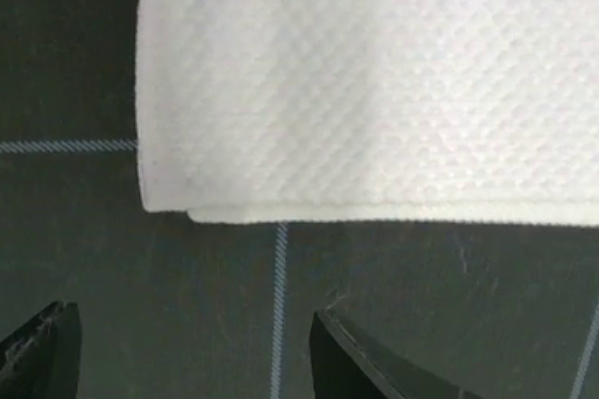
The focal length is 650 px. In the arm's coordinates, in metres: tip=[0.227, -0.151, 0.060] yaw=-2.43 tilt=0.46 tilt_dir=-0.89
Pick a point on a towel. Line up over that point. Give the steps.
Towel: pixel (390, 33)
Where the gripper would land: (194, 241)
Gap right in the picture ~ 0.048 m
Gap up in the picture ~ 0.062 m
Picture right, in the arm's axes = (cos(yaw), sin(yaw)) = (cos(-2.43), sin(-2.43)) = (-0.757, -0.653)
Picture up, in the arm's axes = (-sin(yaw), cos(yaw)) = (0.653, -0.757)
Move = gap right * picture right + gap up * picture up = 0.048 * (-0.757, -0.653) + 0.062 * (0.653, -0.757) = (0.004, -0.078) m
Goal = tip + move = (0.227, -0.151) + (0.004, -0.078) = (0.231, -0.229) m
Distance to move = sqrt(0.004**2 + (-0.078)**2) = 0.078 m
Already lined up (within 0.02 m)? 0.078 >= 0.02, so no
